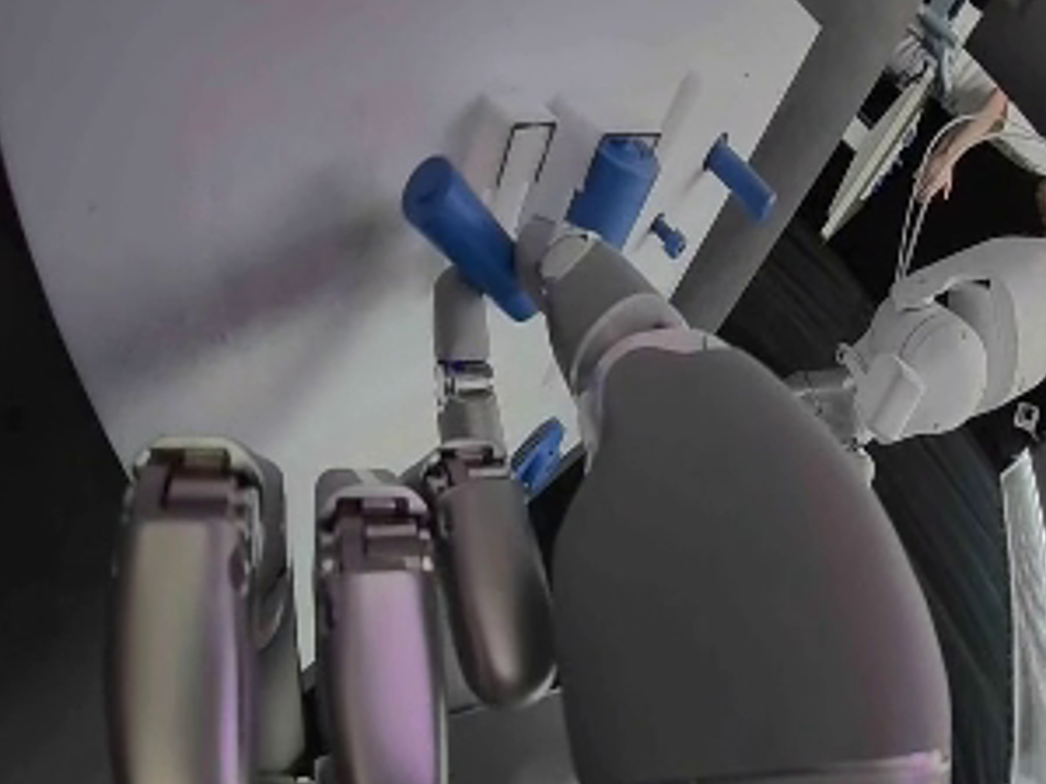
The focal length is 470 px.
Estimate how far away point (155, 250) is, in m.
0.078
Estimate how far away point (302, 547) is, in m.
0.192
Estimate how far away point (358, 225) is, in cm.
12.0
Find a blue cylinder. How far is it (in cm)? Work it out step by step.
Position in the image: (620, 176)
Opposite edges: (589, 173), (646, 201)
Span in pixels = sqrt((646 - 589)^2 + (201 - 173)^2) = 64 px
Actual span ≈ 2.2 cm
Distance = focal length * actual span / span in pixels = 470 * 2.2 / 64 = 16.2 cm
